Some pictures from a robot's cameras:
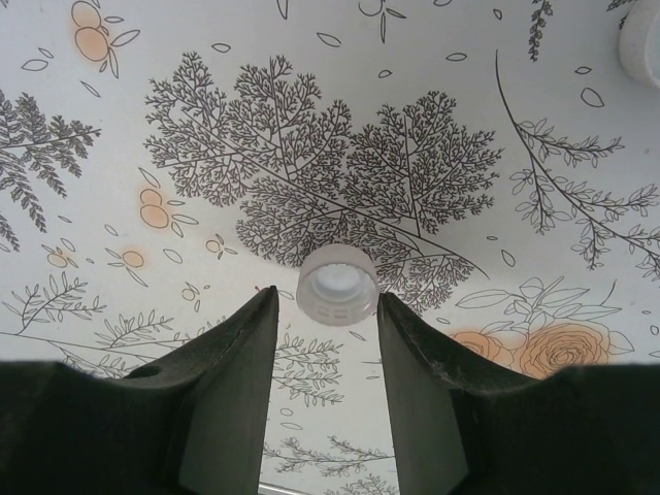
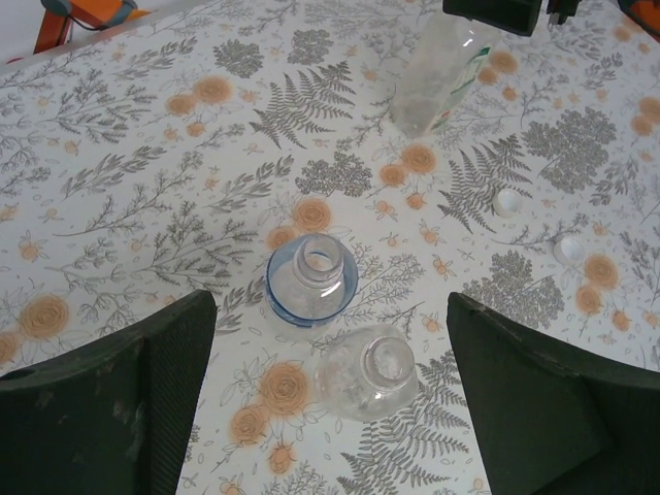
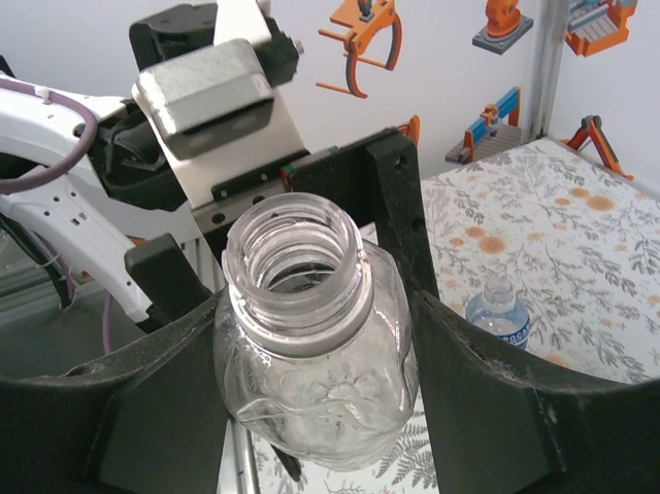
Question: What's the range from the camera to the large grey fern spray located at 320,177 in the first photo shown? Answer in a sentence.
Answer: The depth is 14.2 centimetres.

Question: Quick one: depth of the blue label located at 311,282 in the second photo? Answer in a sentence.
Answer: It's roughly 25.0 centimetres from the lens.

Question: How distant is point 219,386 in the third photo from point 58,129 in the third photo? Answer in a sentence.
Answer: They're about 29.0 centimetres apart.

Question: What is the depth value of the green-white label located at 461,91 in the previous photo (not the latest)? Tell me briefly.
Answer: 41.4 centimetres from the camera.

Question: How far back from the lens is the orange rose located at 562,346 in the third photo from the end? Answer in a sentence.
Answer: It's roughly 17.2 centimetres from the lens.

